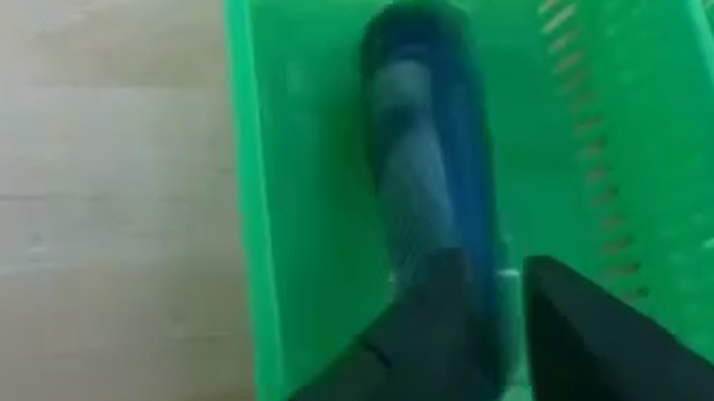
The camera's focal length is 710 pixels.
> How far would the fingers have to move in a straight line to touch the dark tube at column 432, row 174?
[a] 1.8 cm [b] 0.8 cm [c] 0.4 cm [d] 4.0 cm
d
